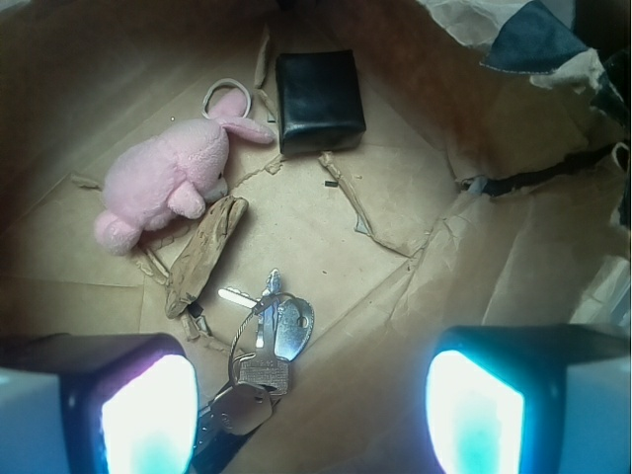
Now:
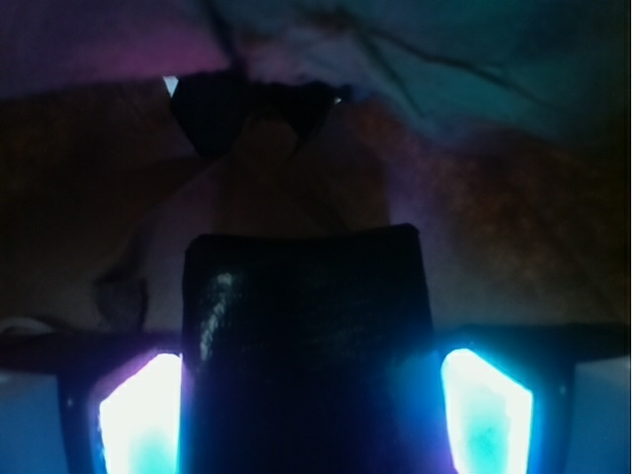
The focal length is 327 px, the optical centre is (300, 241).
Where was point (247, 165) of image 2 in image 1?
[298, 13]
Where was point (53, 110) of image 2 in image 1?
out of view
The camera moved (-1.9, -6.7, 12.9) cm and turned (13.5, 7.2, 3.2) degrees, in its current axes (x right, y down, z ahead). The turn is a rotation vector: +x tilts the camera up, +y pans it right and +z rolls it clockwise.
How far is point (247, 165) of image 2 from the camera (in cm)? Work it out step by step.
Same point in image 1: (298, 13)
Lens distortion: too large to triangulate
Estimated depth ≈ 7.5 cm
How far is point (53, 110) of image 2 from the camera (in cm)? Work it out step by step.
Same point in image 1: out of view, so can't triangulate
Estimated depth ≈ 6.1 cm
